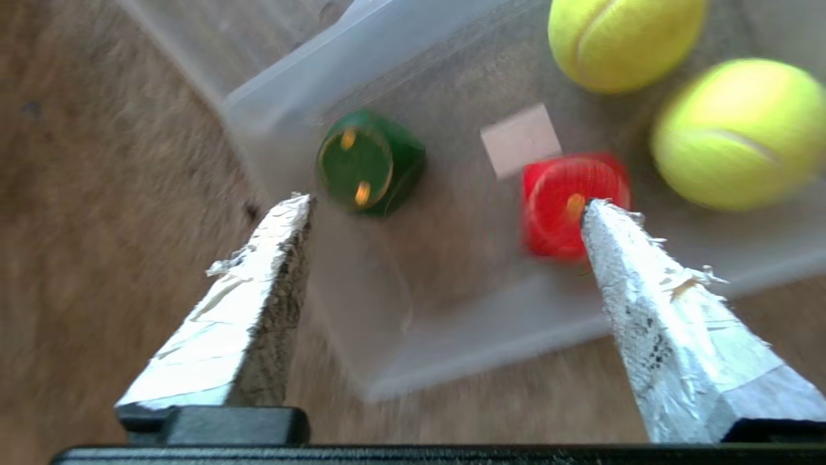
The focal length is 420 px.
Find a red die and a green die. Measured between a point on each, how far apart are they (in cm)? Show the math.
Red die: at (571, 202), depth ≈ 22.2 cm
Green die: at (368, 161), depth ≈ 24.1 cm
Offset in the image plane ≈ 11.4 cm
Depth offset = 24.1 - 22.2 = 1.9 cm
Total distance = √(offset in the image plane² + depth offset²) = √(11.4² + 1.9²) = 11.6 cm
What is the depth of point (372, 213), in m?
0.256
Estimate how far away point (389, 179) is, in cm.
24.1
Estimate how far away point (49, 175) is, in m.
0.398
